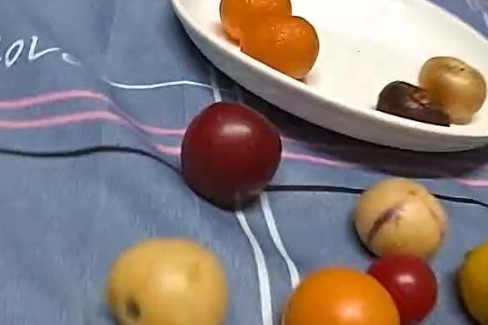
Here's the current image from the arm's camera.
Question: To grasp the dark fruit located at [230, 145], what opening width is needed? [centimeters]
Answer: 4.0

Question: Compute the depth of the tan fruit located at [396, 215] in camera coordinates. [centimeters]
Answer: 20.2

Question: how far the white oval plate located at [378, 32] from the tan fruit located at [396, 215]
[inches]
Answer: 9.5

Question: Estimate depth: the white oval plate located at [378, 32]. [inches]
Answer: 15.3

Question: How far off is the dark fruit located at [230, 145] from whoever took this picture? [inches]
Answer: 7.9

